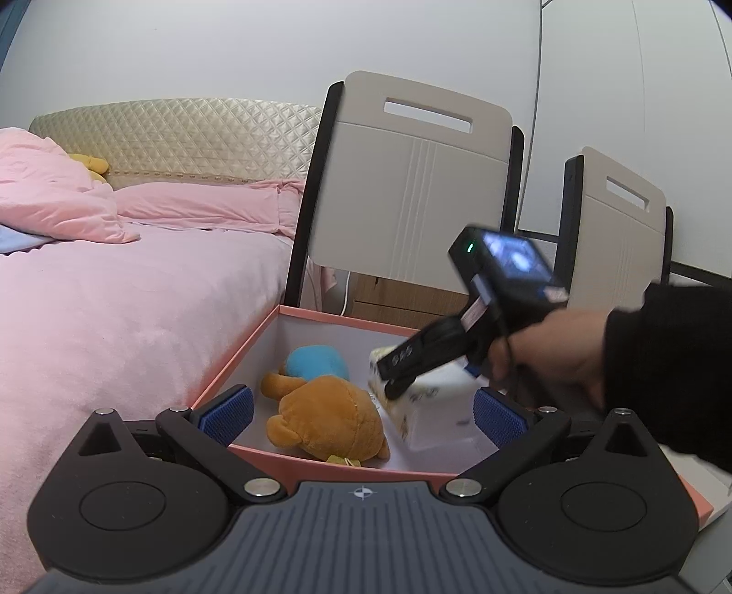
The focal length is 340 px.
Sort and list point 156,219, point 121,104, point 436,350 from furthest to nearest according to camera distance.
point 121,104
point 156,219
point 436,350

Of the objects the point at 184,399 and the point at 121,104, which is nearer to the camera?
the point at 184,399

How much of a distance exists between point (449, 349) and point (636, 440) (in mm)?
191

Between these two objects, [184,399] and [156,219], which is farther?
[156,219]

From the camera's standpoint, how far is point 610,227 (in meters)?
0.52

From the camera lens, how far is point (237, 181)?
3.887ft

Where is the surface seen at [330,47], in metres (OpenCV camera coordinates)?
(-0.134, -1.111, 1.159)

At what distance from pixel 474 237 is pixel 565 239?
40.5cm

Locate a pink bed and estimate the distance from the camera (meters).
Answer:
[115,311], 0.212 meters

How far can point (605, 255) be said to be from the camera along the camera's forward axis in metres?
0.52

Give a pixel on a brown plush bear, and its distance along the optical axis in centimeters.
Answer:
(330, 418), 31.9 centimeters

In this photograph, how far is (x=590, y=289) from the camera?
0.53m

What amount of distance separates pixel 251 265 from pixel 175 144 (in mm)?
1047

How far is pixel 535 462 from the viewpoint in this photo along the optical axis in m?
0.07

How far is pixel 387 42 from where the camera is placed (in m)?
1.16

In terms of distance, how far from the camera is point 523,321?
8.39 inches

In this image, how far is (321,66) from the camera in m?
1.18

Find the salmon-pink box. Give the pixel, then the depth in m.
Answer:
(238, 361), 0.304 m

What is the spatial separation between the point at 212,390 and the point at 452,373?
215 millimetres

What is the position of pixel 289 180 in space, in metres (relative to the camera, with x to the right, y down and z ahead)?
(-0.263, -0.459, 1.173)
